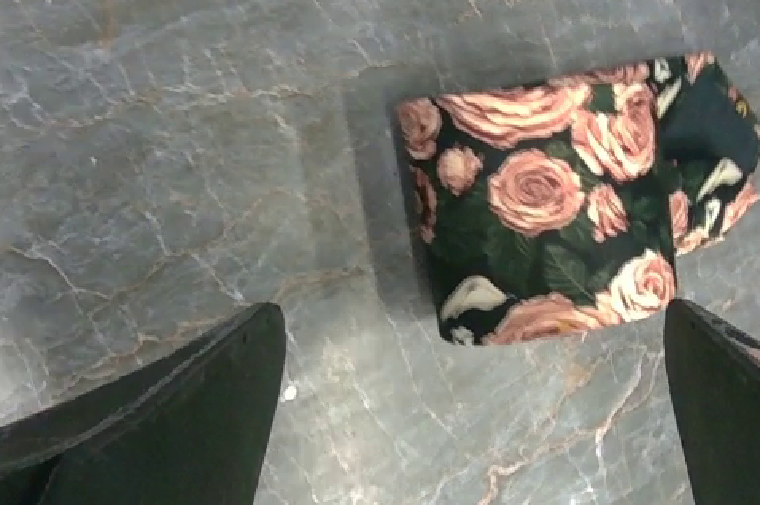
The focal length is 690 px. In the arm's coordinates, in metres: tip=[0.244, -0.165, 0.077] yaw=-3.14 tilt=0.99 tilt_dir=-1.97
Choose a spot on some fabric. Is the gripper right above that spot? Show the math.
Fabric: pixel (584, 169)
Spot straight below the gripper: (355, 292)
Gap right in the image ≈ 0.041 m
Gap up in the image ≈ 0.034 m
Image right, in the arm's axes = (cos(yaw), sin(yaw)) = (cos(-3.14), sin(-3.14)) = (-1.000, -0.002)
Image up, in the arm's axes = (-sin(yaw), cos(yaw)) = (0.002, -1.000)
Move = gap right × image right + gap up × image up = 0.041 × (-1.000, -0.002) + 0.034 × (0.002, -1.000) = (-0.041, -0.034) m
Target = tip + move = (0.244, -0.165) + (-0.041, -0.034) = (0.203, -0.199) m
Length of the move = √((-0.041)² + (-0.034)²) = 0.053 m
Lined up (within 0.02 m)? 0.053 ≥ 0.02, so no
